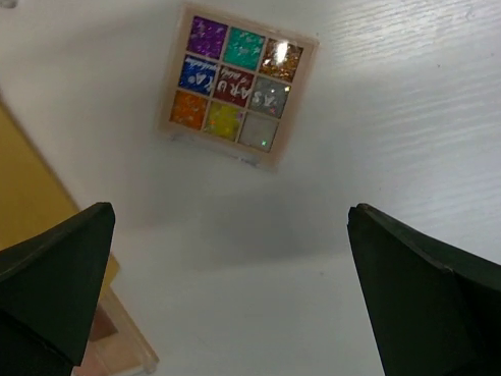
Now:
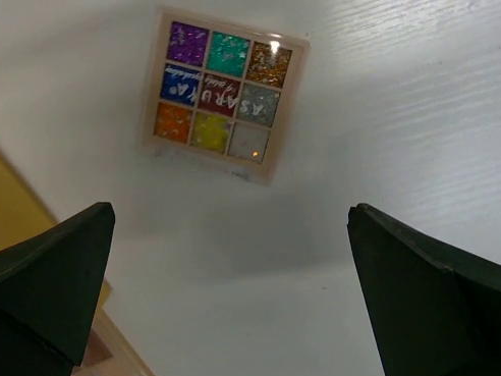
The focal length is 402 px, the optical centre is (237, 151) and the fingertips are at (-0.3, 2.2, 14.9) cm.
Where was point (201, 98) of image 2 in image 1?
[217, 88]
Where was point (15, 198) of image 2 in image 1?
[39, 177]
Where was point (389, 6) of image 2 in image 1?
[393, 12]
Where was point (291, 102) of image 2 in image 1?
[300, 96]
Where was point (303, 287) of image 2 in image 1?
[301, 275]
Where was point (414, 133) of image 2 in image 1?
[412, 131]
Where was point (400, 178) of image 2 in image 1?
[396, 172]
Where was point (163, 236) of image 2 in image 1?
[172, 221]
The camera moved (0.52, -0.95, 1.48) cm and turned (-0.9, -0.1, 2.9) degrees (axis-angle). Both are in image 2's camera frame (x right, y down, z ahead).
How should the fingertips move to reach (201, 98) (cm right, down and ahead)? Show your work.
Same point in image 1: (217, 88)
Lens distortion: small
Corrected for the turn = (217, 88) rotated by (0.9, 0.1, -2.9) degrees = (214, 83)
Shift in y = 83 − 98 = -15 px
Pixels from centre = 83 − 151 = -68 px
Depth = (focal length × move down − pixels from centre × move ahead) ÷ shift = (402 × (-0.95) − (-68) × 1.48) ÷ (-15) = (-381.9 − (-100.64)) ÷ (-15) = -281.26 ÷ (-15) = 18.8 cm
Right of the camera = (x − centre x) × depth ÷ focal length = (201 − 237) × 18.8 ÷ 402 = -1.7 cm
Down from the camera = (y − centre y) × depth ÷ focal length = (98 − 151) × 18.8 ÷ 402 = -2.5 cm
Offset = (right, down, depth) − fingertips = (-1.7, -2.5, 18.8) − (-0.3, 2.2, 14.9) = (-1.4, -4.7, 3.9) cm
If I closed now, would that point be between the fingertips? no
